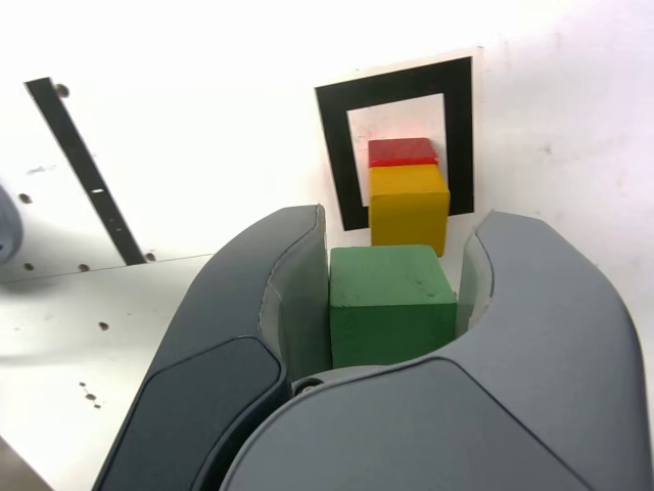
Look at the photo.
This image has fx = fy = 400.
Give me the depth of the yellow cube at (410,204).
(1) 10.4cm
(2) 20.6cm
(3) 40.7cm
2
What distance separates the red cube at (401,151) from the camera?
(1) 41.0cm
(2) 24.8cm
2
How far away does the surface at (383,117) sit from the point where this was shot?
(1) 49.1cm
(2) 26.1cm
2
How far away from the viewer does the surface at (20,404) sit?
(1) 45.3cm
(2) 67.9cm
1
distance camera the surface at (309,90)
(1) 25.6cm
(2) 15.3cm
1
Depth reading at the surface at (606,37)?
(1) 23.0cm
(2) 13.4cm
1
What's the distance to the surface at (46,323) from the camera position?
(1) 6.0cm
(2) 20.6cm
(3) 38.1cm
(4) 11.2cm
3
